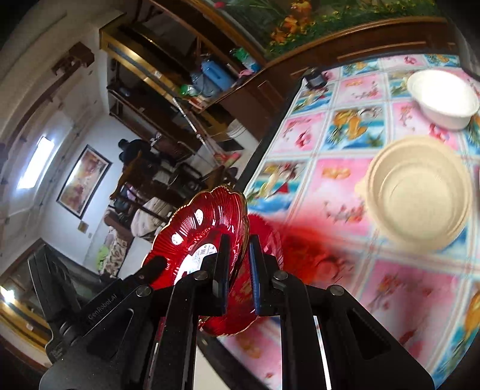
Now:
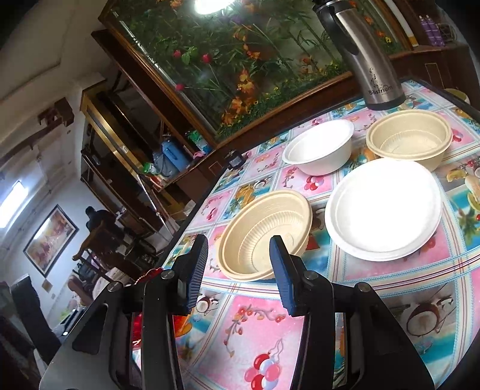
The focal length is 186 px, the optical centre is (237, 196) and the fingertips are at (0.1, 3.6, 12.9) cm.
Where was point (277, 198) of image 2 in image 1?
[421, 146]
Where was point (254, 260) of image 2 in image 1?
[395, 217]
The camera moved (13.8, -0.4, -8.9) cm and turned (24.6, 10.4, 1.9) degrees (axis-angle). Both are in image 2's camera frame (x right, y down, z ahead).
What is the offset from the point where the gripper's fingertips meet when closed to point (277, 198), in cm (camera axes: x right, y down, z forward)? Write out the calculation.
In image 1: (421, 146)
Lens distortion: too large to triangulate
Depth by eye ≈ 27.5 cm
Right of the camera = (x − centre x) × depth ÷ focal length = (277 − 237) × 27.5 ÷ 186 = 5.9 cm
Down from the camera = (y − centre y) × depth ÷ focal length = (198 − 196) × 27.5 ÷ 186 = 0.3 cm
From the fingertips = (right, down, depth) − fingertips = (5.9, 0.3, 27.5) − (0.1, 3.6, 12.9) = (5.8, -3.3, 14.6) cm
Is that point where the fingertips would close? no
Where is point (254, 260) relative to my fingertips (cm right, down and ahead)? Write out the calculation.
In image 1: (395, 217)
Lens distortion: too large to triangulate
Depth by eye ≈ 26.3 cm
Right of the camera ≈ 2.5 cm
Down from the camera ≈ 9.5 cm
From the fingertips = (right, down, depth) − fingertips = (2.5, 9.5, 26.3) − (0.1, 3.6, 12.9) = (2.4, 5.9, 13.4) cm
Is that point where the fingertips would close? no
